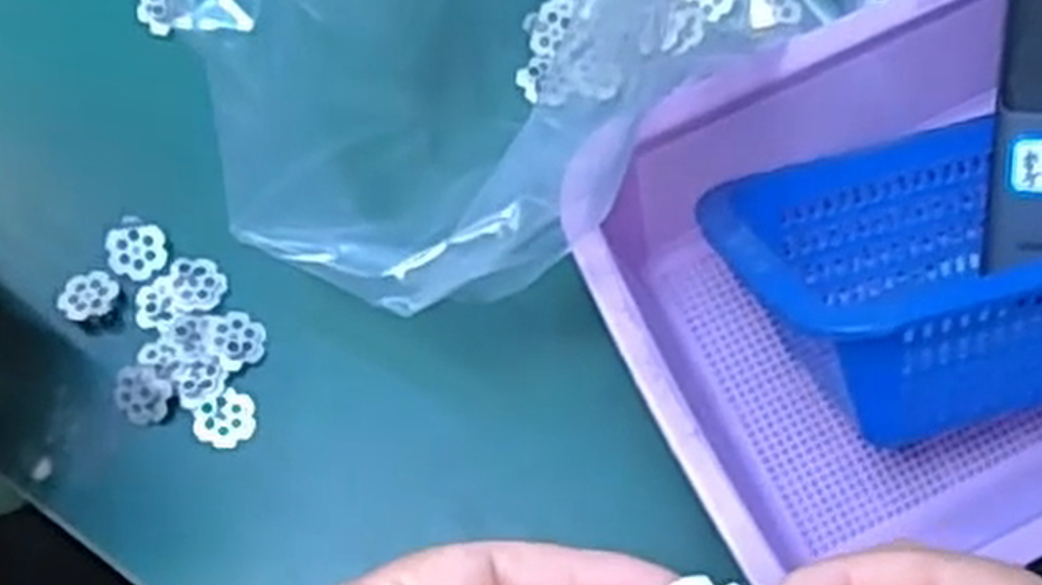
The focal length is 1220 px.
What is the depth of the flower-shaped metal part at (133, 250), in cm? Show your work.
Edges: (137, 218), (137, 284)
Physical span: about 2.9 cm
Span in pixels = 284 - 218 = 66 px
Distance from the camera = focal length * physical span / span in pixels = 1220 * 2.9 / 66 = 53.6 cm
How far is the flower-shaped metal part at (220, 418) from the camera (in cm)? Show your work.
Edges: (192, 419), (257, 419)
Physical span: about 2.8 cm
Span in pixels = 257 - 192 = 65 px
Distance from the camera = focal length * physical span / span in pixels = 1220 * 2.8 / 65 = 52.6 cm
